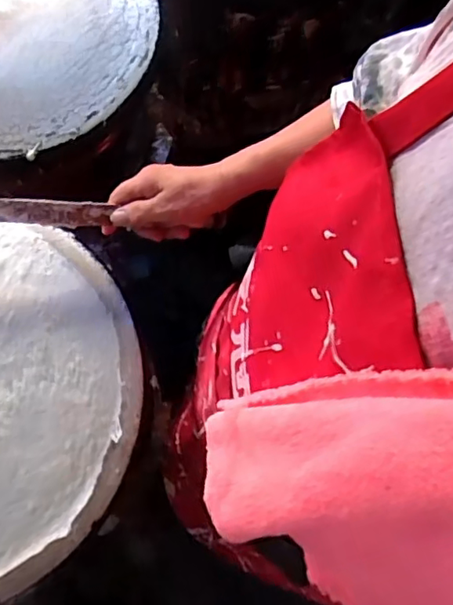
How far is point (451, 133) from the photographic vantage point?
0.25 meters

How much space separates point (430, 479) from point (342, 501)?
0.170ft

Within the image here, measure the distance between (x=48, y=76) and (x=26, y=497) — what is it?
1.472 feet

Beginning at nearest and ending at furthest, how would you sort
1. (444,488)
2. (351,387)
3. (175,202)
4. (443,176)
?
1. (444,488)
2. (443,176)
3. (351,387)
4. (175,202)

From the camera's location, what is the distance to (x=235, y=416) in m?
0.36

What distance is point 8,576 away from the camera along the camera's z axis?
52.7cm

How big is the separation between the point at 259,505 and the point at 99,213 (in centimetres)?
33.5

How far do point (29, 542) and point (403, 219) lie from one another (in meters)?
0.45

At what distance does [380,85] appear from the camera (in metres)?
0.48

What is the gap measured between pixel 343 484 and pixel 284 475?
0.154 ft

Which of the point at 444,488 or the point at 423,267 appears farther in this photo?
the point at 423,267

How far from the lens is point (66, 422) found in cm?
55.0

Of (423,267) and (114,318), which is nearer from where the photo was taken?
(423,267)

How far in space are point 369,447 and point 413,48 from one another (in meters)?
0.37

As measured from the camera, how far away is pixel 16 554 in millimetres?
532

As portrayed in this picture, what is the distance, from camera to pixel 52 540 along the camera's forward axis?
0.53 meters

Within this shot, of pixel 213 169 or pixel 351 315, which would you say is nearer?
pixel 351 315

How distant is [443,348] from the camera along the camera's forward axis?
0.796ft

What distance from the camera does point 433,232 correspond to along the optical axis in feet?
0.81

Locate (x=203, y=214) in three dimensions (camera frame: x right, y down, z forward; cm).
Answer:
(-2.3, -8.6, 55.2)

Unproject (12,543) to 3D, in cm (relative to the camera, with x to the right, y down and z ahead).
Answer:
(-19.2, 21.2, 53.5)

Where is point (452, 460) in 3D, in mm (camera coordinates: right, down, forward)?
(75, 51, 208)

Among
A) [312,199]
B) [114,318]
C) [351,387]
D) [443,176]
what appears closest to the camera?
[443,176]
